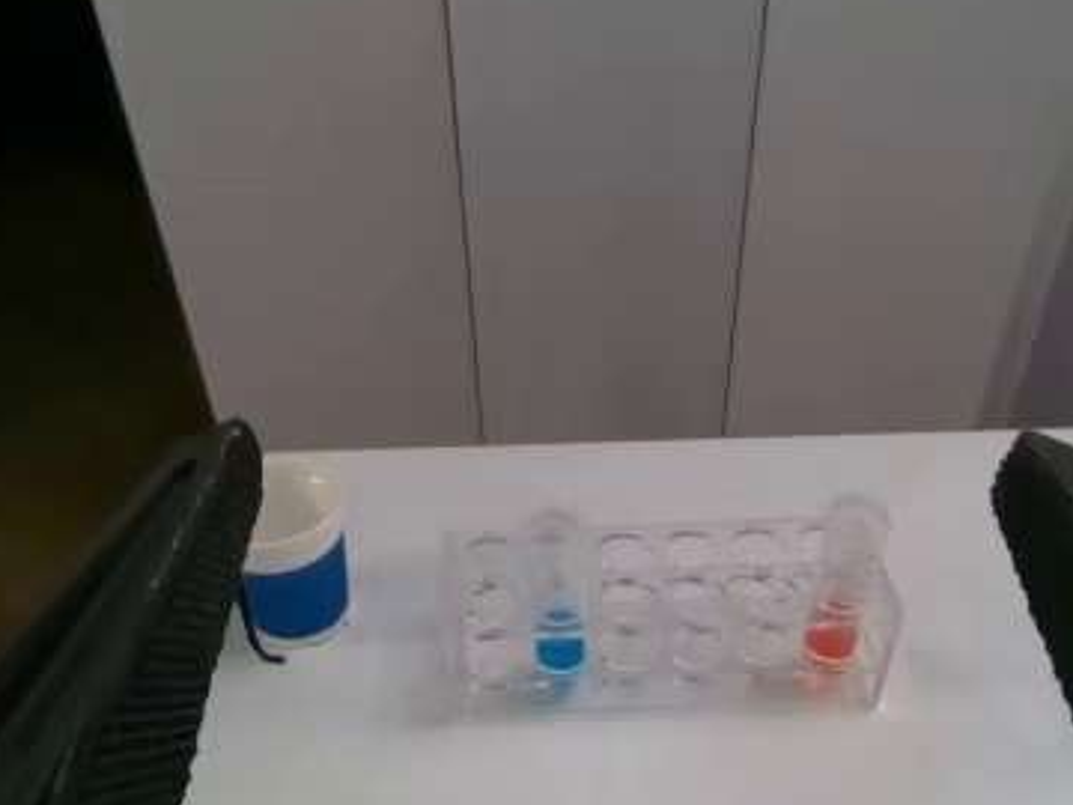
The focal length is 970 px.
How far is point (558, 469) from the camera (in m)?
0.69
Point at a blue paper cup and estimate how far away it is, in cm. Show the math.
Position in the image: (299, 564)
Edges: (296, 460), (296, 645)
Apparent size = 645 − 460 = 185 px
Physical size ≈ 10.8 cm
Distance = focal length × physical size / apparent size = 970 × 10.8 / 185 = 56.6 cm
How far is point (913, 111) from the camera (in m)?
1.11
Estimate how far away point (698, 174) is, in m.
1.29
